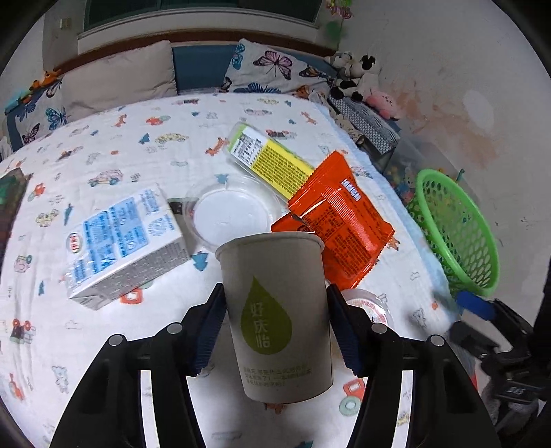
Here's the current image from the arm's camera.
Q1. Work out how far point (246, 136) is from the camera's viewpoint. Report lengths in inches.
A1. 8.8 in

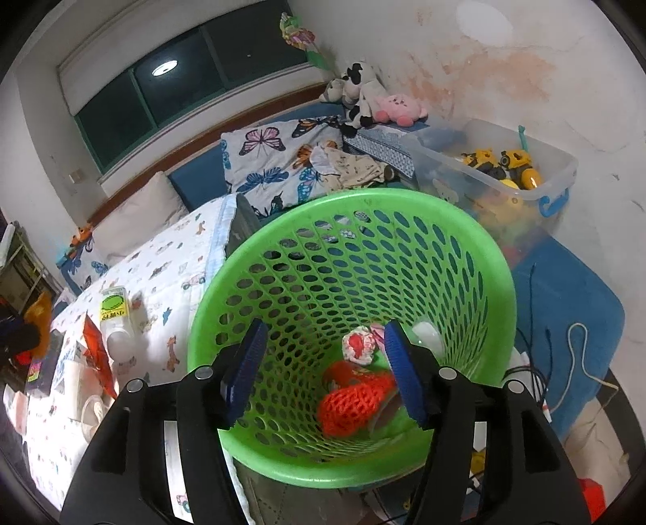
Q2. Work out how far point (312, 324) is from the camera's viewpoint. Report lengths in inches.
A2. 14.7 in

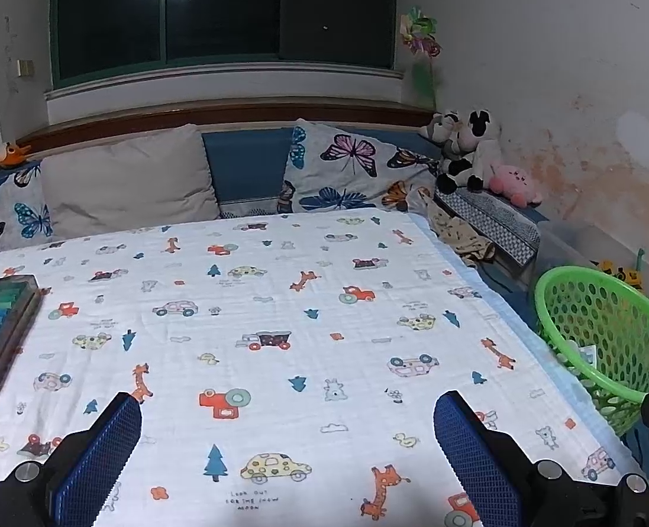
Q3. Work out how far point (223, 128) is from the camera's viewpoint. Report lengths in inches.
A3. 61.0 in

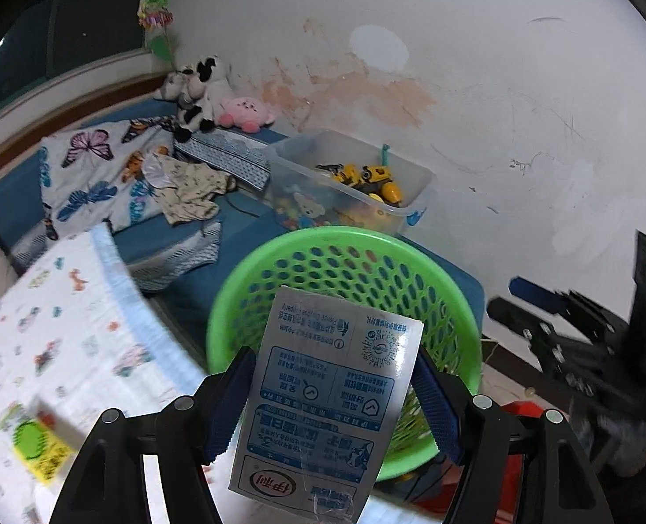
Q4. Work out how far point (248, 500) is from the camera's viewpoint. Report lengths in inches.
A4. 6.3 in

